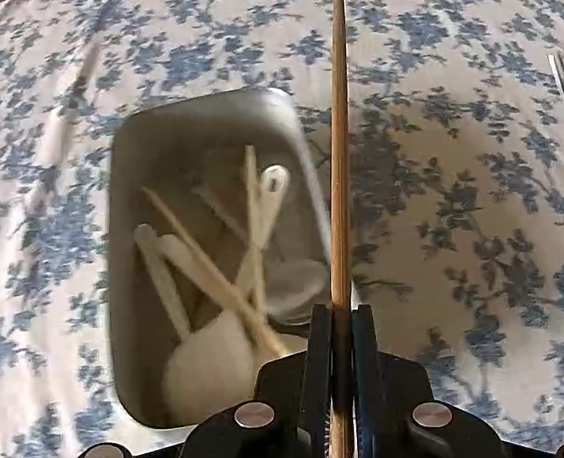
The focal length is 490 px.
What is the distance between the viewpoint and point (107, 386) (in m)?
0.262

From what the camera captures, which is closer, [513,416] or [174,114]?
[513,416]

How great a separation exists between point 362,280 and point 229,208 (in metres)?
0.100

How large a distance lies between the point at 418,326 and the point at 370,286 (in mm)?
38

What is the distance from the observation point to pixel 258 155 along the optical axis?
0.345 meters

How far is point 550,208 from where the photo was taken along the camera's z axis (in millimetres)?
304

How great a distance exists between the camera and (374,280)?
0.287m

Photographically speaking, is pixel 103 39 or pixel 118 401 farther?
pixel 103 39

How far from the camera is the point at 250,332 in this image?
10.08 inches

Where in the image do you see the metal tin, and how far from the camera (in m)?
[216,112], 0.323 m

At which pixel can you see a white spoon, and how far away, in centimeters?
(204,366), 24.4 centimeters

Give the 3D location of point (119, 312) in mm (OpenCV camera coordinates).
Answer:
(-86, 44, 243)

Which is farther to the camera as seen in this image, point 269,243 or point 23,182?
point 23,182

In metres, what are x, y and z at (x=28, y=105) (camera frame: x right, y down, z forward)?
(-0.252, -0.115, 0.419)

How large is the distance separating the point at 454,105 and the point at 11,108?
0.415 m

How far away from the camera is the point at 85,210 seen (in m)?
0.338

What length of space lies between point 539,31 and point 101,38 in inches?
18.43

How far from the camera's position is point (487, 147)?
0.340 metres

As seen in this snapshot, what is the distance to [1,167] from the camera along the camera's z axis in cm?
37.5

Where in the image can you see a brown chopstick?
[339, 136]
